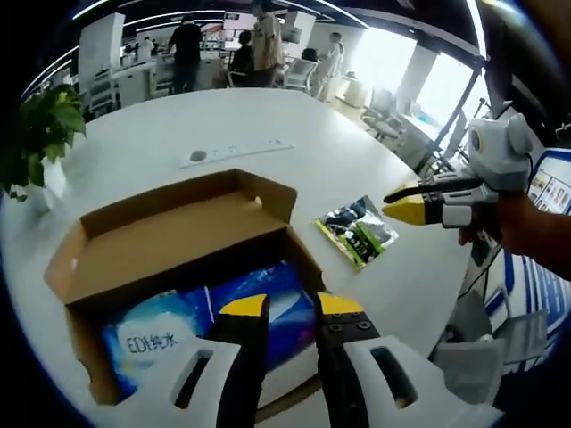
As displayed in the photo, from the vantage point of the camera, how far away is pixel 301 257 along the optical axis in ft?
0.628

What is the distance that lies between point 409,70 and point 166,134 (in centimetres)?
486.1

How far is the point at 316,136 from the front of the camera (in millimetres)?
560

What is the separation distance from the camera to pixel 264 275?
7.92 inches

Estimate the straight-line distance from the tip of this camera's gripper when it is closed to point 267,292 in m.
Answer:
0.074

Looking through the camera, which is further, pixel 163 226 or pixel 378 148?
pixel 378 148

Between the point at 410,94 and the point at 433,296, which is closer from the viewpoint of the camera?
the point at 433,296

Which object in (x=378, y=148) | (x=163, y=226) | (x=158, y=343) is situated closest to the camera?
(x=158, y=343)

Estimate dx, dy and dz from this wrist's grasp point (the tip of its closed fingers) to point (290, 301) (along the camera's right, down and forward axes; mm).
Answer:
(0, 43, 57)

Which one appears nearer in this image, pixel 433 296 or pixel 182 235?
pixel 182 235

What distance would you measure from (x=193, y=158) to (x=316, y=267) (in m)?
0.353

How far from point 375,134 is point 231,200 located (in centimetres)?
276.7

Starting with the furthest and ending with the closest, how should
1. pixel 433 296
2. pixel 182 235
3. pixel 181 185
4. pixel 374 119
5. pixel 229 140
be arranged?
pixel 374 119, pixel 229 140, pixel 433 296, pixel 181 185, pixel 182 235

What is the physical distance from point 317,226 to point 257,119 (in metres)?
0.432

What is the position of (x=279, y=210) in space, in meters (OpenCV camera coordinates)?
(-0.015, -0.002, 0.218)

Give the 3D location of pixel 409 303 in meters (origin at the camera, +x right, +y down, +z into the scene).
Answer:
(0.210, 0.163, 0.261)

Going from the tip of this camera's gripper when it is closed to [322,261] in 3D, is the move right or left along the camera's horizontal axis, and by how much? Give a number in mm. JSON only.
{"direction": "right", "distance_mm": 49}

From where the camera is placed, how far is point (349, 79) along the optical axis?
3.429 metres

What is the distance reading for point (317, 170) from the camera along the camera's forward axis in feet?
1.430

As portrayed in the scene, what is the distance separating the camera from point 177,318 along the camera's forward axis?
0.433ft

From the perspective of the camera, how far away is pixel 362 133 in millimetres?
717

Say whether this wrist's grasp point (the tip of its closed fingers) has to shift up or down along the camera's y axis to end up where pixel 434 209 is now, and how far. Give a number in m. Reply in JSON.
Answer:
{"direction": "up", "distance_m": 0.054}

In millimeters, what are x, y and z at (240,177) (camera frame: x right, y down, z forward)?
(-84, -56, 292)

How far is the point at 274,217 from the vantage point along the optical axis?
218mm

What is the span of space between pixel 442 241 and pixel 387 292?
0.942ft

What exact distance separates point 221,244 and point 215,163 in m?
0.260

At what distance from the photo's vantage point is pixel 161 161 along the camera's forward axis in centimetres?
33.5
